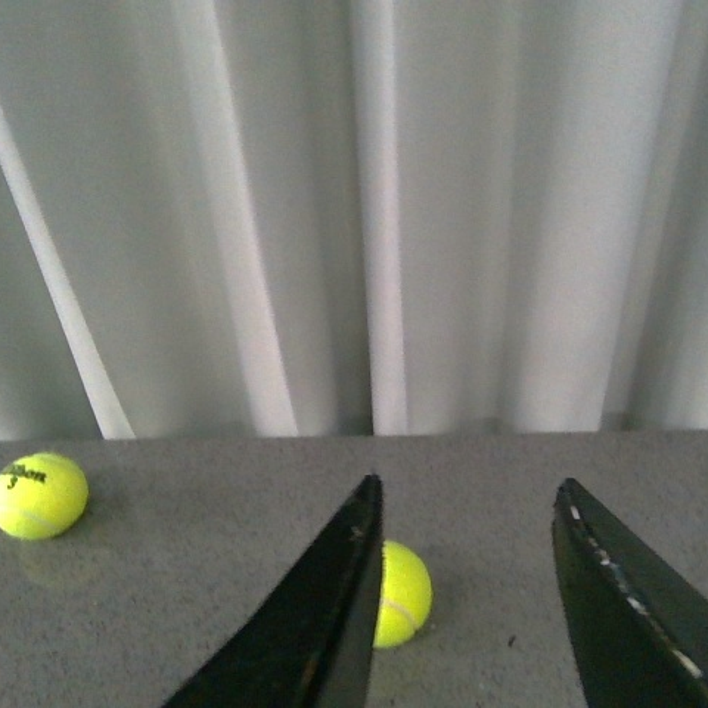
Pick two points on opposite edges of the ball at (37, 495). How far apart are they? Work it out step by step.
Physical span ≈ 6.7 cm
Edges: (25, 458), (52, 536)
Span in pixels = √((52 - 25)² + (536 - 458)²) = 83 px
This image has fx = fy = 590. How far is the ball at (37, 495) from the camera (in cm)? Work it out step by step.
Depth = focal length × physical span / span in pixels = 590 × 6.7 / 83 = 47.6 cm
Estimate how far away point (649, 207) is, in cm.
49.9
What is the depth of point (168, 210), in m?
0.504
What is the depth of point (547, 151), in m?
0.470
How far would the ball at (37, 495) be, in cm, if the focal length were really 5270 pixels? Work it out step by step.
Depth = focal length × physical span / span in pixels = 5270 × 6.7 / 83 = 425.4 cm
